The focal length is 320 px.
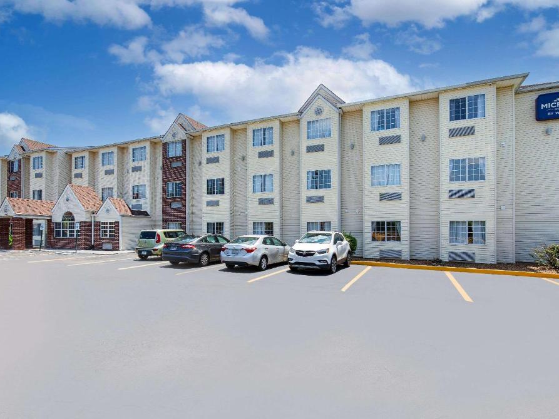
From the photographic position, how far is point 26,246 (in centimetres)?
2907

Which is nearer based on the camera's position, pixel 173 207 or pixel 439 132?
pixel 439 132

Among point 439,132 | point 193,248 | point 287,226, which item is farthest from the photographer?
point 287,226

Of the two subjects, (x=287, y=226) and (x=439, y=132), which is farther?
(x=287, y=226)

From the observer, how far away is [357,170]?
2028cm

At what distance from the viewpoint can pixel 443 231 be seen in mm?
17588

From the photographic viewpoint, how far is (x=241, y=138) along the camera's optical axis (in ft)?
79.4

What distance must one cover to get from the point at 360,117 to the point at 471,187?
7626mm

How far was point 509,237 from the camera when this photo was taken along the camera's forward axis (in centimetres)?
1690

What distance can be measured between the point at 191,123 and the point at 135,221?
9182 mm

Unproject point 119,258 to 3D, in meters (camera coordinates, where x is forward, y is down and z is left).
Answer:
(19.37, 2.97, 9.71)

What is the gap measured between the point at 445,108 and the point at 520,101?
375cm

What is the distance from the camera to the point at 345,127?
68.4 feet

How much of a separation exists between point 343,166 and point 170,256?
11861mm

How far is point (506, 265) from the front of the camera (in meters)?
15.7

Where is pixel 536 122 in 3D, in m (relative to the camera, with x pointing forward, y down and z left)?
(17.09, -4.58, -13.45)

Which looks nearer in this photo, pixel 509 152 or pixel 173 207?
pixel 509 152

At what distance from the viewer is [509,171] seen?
1699 centimetres

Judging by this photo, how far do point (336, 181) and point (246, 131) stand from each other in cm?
819

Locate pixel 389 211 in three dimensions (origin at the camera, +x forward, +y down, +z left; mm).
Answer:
(18879, 126, -6415)

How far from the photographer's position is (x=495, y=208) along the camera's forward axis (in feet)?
54.5

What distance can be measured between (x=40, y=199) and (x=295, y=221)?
88.6ft

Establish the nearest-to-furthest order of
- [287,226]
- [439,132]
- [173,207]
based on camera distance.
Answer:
[439,132], [287,226], [173,207]
